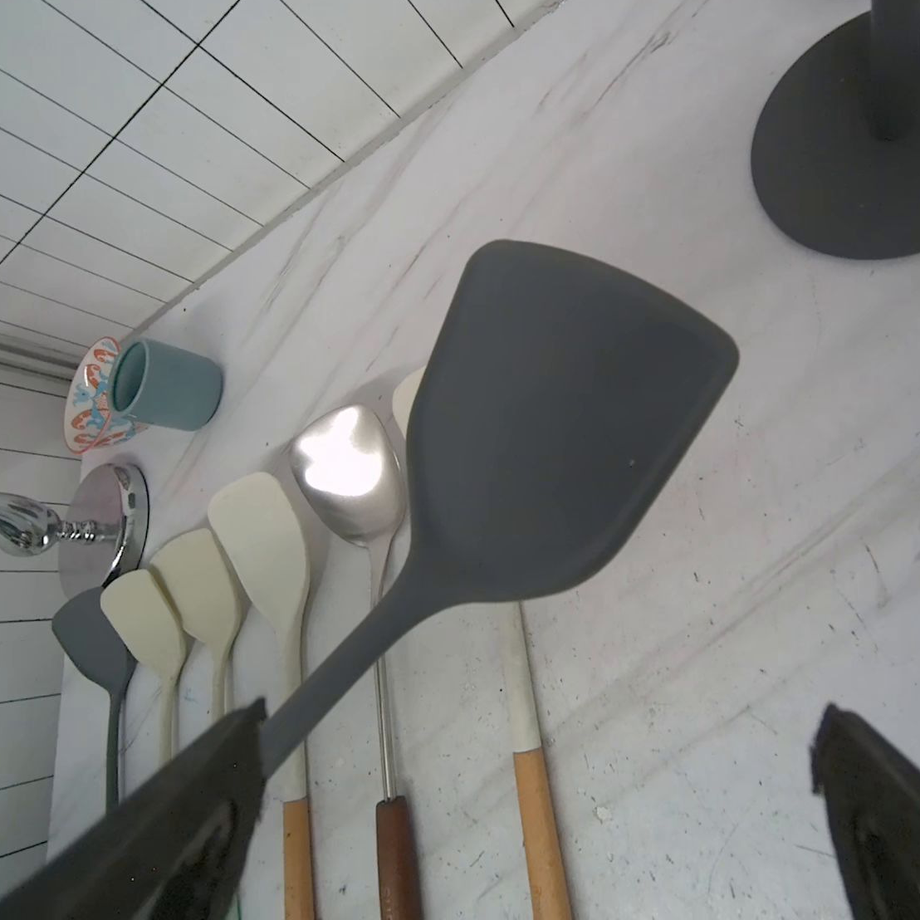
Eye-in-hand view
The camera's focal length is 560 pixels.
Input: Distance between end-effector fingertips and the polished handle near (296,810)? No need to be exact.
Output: approximately 401 millimetres
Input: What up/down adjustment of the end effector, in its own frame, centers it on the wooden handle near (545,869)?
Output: down 243 millimetres
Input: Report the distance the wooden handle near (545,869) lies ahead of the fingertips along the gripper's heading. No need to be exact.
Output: approximately 104 millimetres
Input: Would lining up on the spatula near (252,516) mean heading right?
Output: no
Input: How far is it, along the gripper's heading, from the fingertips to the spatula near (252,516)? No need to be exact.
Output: approximately 299 millimetres
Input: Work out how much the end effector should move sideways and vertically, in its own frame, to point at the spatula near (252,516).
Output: left 232 millimetres; down 172 millimetres
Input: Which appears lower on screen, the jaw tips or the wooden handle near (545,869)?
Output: the wooden handle near (545,869)
